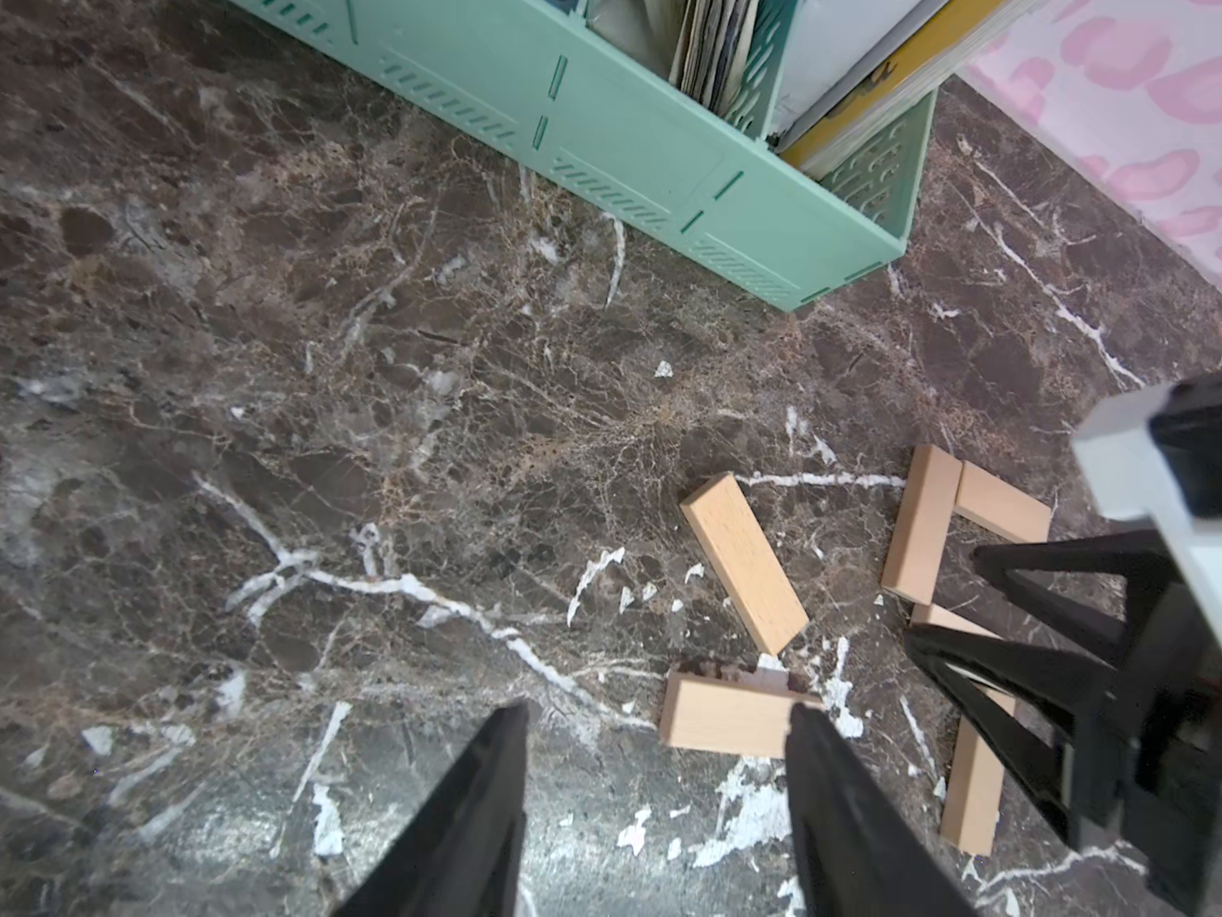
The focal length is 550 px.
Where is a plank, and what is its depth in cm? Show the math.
Position in the image: (716, 510)
Edges: (704, 486), (787, 643)
Apparent span = √((787 - 704)² + (643 - 486)²) = 178 px
Physical span ≈ 9.2 cm
Depth = focal length × physical span / apparent span = 550 × 9.2 / 178 = 28.4 cm
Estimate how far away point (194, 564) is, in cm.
20.7
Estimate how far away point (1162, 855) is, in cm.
15.4
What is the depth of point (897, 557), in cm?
33.2
